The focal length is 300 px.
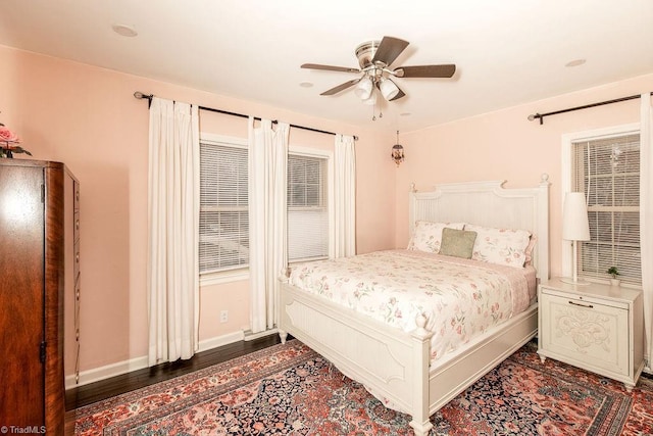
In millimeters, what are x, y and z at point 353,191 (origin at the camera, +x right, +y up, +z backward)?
(383, 376, -4238)

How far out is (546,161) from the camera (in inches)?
129

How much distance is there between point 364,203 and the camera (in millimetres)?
4508

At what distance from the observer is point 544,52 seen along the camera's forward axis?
228cm

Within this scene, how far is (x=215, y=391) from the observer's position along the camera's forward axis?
235 centimetres

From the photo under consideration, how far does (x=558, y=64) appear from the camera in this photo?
2477 mm

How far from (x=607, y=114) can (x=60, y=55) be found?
478 cm

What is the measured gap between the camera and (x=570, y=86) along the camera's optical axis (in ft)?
9.56

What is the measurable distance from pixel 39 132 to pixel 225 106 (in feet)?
5.02

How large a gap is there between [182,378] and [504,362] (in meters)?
2.92

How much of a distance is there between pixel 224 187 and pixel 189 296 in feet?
3.81

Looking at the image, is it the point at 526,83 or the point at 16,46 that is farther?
the point at 526,83

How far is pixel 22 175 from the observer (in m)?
1.36

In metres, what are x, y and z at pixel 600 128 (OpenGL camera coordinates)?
(2.66, 0.87, -2.90)

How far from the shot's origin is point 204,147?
121 inches

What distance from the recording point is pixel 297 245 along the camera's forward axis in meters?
3.79

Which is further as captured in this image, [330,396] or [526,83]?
[526,83]

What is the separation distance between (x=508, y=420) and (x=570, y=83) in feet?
9.77

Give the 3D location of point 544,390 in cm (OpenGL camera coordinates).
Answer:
(171, -136, -235)

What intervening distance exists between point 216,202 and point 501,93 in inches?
125
